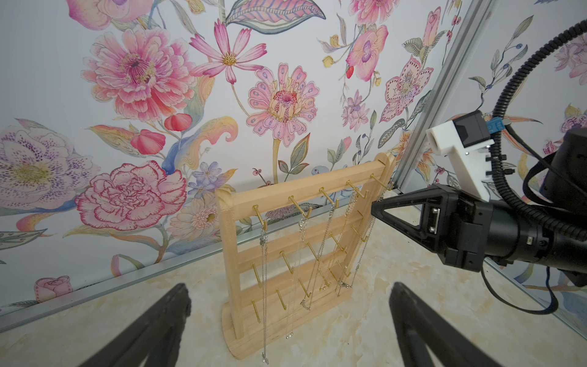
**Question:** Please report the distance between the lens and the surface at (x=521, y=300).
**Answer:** 44.1 cm.

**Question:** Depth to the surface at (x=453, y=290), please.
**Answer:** 44.4 cm.

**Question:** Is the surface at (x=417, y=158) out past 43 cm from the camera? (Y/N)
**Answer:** Y.

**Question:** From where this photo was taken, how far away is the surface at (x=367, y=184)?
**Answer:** 30.6 cm.

